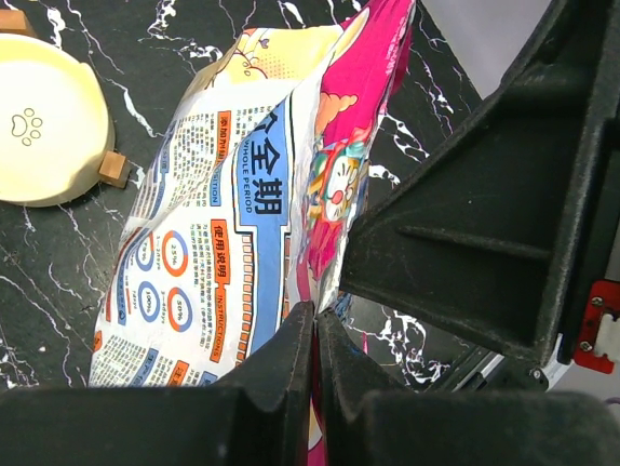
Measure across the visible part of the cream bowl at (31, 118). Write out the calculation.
Physical size ≈ 12.8 cm
Edges: (48, 44), (48, 205)
Apparent size = 205 − 44 = 161 px
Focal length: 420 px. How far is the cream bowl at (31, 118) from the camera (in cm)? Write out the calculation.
Depth = focal length × physical size ÷ apparent size = 420 × 12.8 ÷ 161 = 33.4 cm
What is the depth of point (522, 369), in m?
0.515
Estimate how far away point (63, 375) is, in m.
0.370
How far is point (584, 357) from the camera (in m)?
0.094
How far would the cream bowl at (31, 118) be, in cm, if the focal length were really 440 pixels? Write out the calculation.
Depth = focal length × physical size ÷ apparent size = 440 × 12.8 ÷ 161 = 35.0 cm
